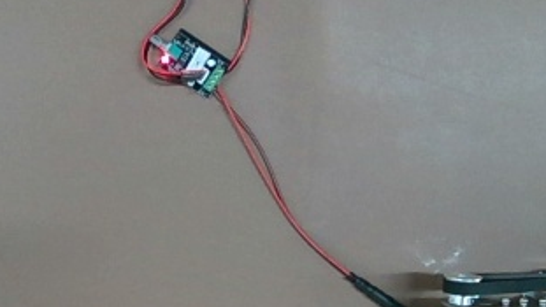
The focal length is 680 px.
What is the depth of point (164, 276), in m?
0.571
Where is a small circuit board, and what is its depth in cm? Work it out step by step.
Location: (190, 55)
Endpoints: (167, 44), (221, 81)
Apparent span = √((221 - 167)² + (81 - 44)²) = 65 px
Physical span ≈ 5.1 cm
Distance from the camera = focal length · physical span / apparent span = 680 · 5.1 / 65 = 53.4 cm
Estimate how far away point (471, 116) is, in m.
0.557
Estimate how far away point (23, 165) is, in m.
0.560
